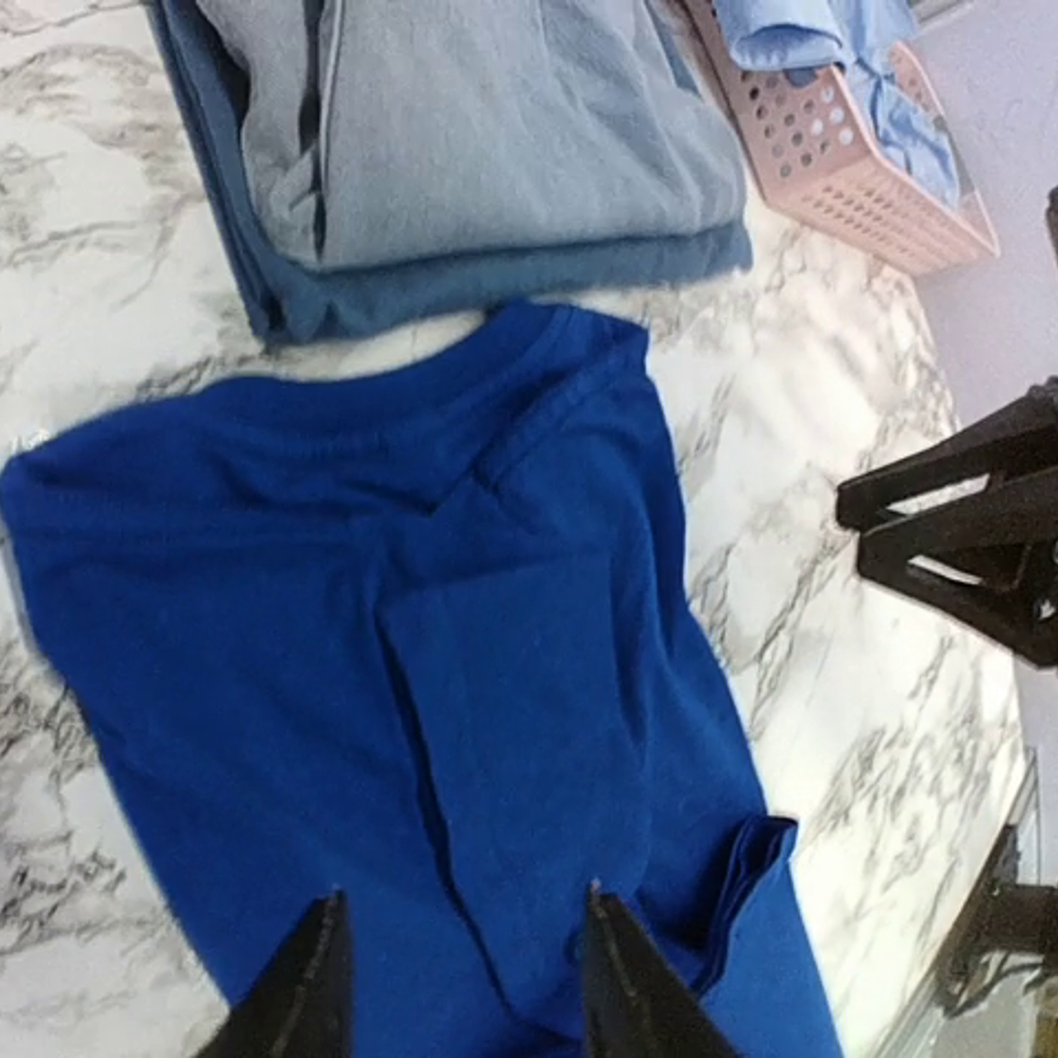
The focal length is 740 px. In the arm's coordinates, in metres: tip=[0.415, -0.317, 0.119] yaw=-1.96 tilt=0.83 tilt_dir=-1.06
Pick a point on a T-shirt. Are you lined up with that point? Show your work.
T-shirt: pixel (369, 629)
Where the gripper would land if lowered straight down: (250, 819)
Offset right in the picture ≈ 0.034 m
Offset up in the picture ≈ 0.050 m
Picture right, in the arm's axes = (cos(yaw), sin(yaw)) = (cos(-1.96), sin(-1.96)) = (-0.379, -0.925)
Picture up, in the arm's axes = (-sin(yaw), cos(yaw)) = (0.925, -0.379)
Move = offset right × picture right + offset up × picture up = 0.034 × (-0.379, -0.925) + 0.050 × (0.925, -0.379) = (0.033, -0.050) m
New position = tip + move = (0.415, -0.317) + (0.033, -0.050) = (0.448, -0.367) m
Length of the move = √(0.033² + (-0.050)²) = 0.060 m
Lined up (within 0.02 m)? 0.060 ≥ 0.02, so no
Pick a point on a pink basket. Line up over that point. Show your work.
Pink basket: pixel (825, 175)
Where the gripper would land if lowered straight down: (250, 819)
Offset right in the picture ≈ 0.297 m
Offset up in the picture ≈ 0.306 m
Picture right, in the arm's axes = (cos(yaw), sin(yaw)) = (cos(-1.96), sin(-1.96)) = (-0.379, -0.925)
Picture up, in the arm's axes = (-sin(yaw), cos(yaw)) = (0.925, -0.379)
Move = offset right × picture right + offset up × picture up = 0.297 × (-0.379, -0.925) + 0.306 × (0.925, -0.379) = (0.170, -0.391) m
New position = tip + move = (0.415, -0.317) + (0.170, -0.391) = (0.585, -0.708) m
Length of the move = √(0.170² + (-0.391)²) = 0.426 m
Lined up already (within 0.02 m)? 0.426 ≥ 0.02, so no
